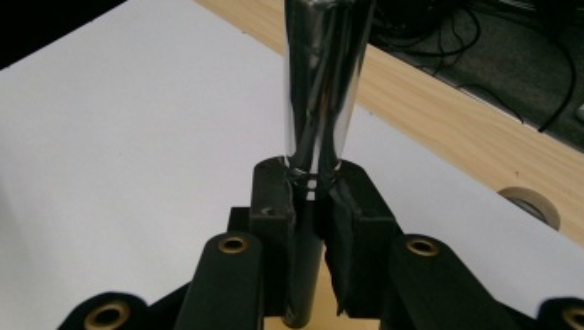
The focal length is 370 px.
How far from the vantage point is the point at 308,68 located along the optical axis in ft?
0.237

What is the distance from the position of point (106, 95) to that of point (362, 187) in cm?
40.5

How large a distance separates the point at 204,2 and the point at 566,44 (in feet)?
4.428

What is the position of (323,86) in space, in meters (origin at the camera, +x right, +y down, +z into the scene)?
(0.006, -0.016, 0.074)

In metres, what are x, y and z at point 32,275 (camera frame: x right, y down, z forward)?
(-0.218, 0.093, 0.293)

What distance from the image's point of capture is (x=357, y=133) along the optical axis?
341 mm

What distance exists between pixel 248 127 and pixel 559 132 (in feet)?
3.741

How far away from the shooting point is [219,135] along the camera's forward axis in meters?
0.357

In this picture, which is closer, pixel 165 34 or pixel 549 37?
pixel 165 34

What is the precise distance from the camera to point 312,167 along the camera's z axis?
3.47 inches

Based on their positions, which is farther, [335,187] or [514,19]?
[514,19]

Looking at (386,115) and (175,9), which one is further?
(175,9)

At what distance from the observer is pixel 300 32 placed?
69 millimetres

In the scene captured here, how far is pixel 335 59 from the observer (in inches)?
2.78

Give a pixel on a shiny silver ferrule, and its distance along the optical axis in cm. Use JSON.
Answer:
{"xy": [323, 85], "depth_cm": 7.4}

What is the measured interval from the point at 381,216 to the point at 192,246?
246mm

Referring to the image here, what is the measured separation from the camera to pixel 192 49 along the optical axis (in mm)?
438

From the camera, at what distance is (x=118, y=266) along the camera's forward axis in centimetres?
29.0
